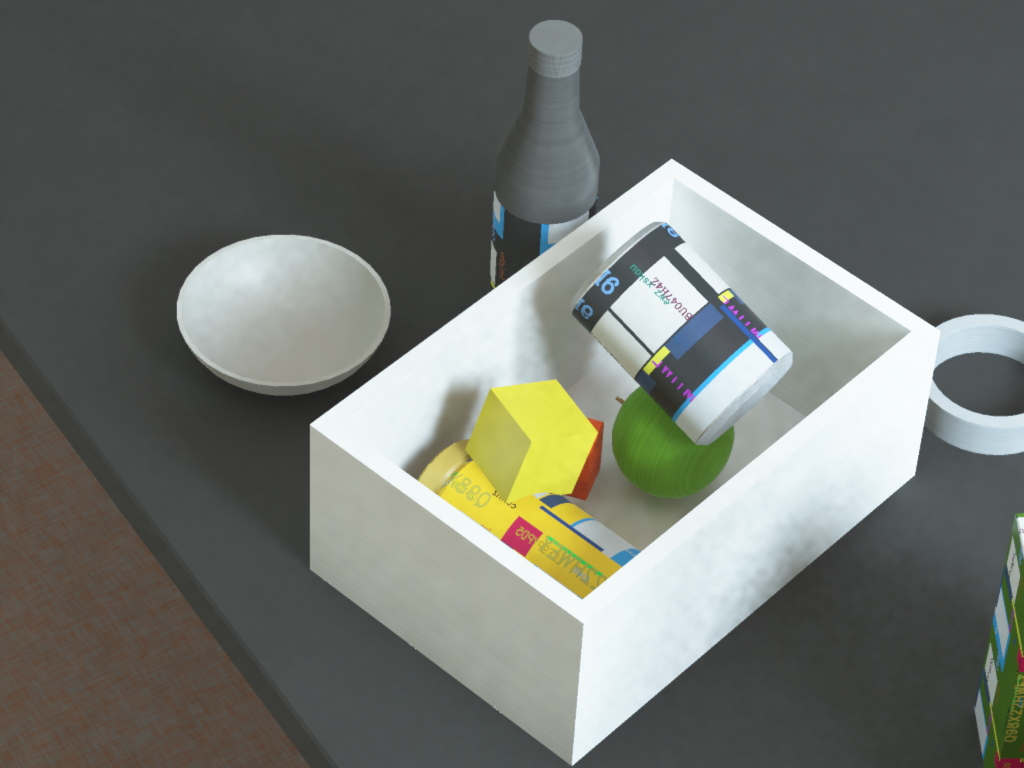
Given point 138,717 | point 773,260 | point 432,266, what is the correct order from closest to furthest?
point 773,260 < point 432,266 < point 138,717

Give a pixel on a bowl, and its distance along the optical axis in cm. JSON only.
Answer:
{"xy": [283, 313], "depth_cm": 221.0}

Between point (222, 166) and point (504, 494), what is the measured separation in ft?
1.271

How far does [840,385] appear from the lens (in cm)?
213.0

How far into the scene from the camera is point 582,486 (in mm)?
2108

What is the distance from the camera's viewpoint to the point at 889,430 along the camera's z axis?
2079 mm

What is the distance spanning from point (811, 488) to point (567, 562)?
14.7 centimetres

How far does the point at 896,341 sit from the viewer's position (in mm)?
2072

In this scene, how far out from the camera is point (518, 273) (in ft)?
6.813

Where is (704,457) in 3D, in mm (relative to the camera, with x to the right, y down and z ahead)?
(109, 42, 2078)

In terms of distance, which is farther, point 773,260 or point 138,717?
point 138,717

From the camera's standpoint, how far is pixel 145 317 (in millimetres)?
2209

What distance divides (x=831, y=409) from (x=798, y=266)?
118 mm

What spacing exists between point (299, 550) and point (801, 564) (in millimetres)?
286

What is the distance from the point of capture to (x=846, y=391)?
79.65 inches

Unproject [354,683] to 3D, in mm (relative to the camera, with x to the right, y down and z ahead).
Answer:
(-87, 165, 2020)

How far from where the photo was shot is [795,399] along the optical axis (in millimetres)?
2168

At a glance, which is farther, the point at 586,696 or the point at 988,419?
the point at 988,419
